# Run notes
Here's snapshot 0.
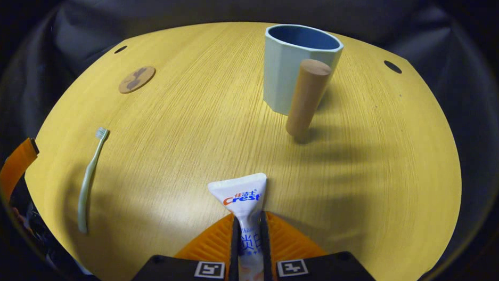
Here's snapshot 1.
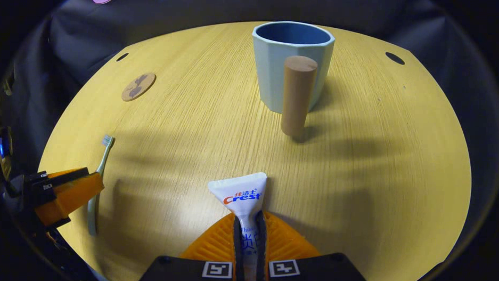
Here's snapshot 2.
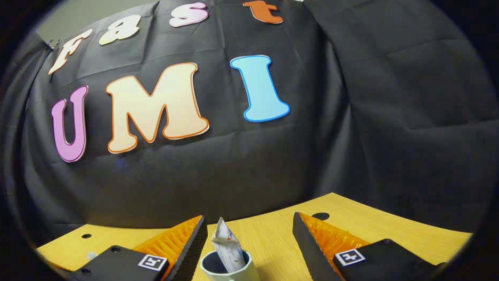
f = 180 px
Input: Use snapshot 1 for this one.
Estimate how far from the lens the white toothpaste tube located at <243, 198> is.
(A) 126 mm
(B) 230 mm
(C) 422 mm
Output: A
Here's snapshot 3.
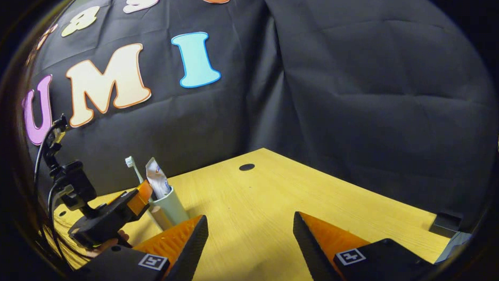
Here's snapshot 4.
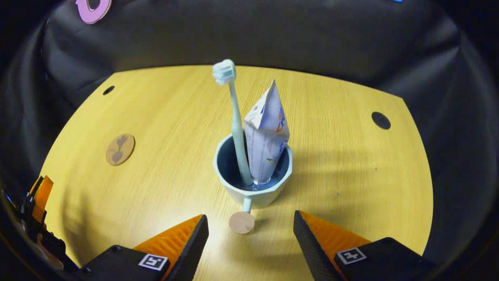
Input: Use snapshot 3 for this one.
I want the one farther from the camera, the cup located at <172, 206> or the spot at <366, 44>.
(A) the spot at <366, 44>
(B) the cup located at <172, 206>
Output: A
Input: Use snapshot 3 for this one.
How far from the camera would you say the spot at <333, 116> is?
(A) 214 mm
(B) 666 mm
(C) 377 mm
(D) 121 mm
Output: B
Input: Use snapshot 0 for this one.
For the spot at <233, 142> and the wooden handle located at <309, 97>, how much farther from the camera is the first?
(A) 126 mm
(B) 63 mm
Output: B
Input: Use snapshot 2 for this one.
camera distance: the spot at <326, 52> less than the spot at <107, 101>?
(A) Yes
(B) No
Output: B
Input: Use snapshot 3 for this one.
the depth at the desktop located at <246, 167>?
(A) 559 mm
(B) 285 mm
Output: A
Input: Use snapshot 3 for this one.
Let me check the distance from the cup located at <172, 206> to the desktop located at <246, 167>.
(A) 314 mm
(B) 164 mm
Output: A
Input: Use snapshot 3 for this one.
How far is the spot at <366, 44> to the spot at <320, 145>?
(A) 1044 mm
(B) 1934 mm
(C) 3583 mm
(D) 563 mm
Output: D
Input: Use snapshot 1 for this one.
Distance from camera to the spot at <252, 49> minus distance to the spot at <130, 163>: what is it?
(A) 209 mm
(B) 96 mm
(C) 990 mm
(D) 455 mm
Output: B
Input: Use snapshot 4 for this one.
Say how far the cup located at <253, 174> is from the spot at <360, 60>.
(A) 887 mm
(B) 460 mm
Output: B
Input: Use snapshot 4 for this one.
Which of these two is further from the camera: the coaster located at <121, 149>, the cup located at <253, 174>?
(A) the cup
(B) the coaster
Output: B
